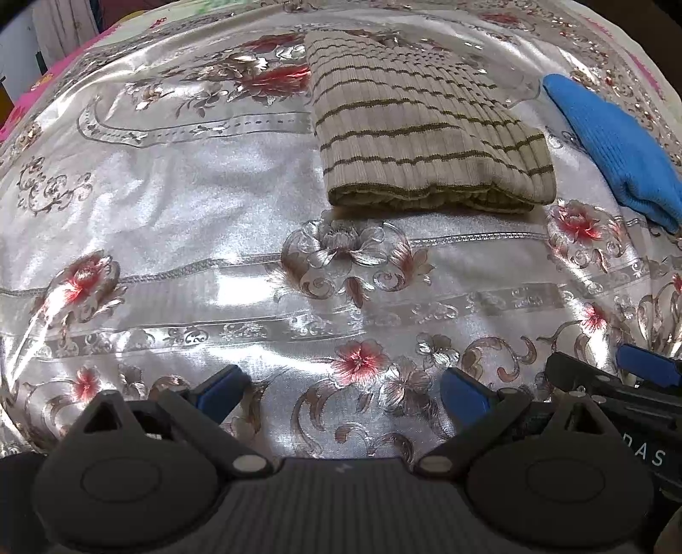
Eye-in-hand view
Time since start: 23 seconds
Who is nearer to the camera, the striped sweater near (418, 141) or the point at (385, 324)?

The point at (385, 324).

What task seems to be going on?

The gripper seems to be folding or handling pieces of fabric.

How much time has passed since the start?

23 seconds have passed since the start.

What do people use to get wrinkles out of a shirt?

An iron

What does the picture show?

A black gripper with blue pads is held over a shiny silver floral cover, with a folded striped knit item and a blue cloth lying on it.

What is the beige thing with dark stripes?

A folded knit fabric item

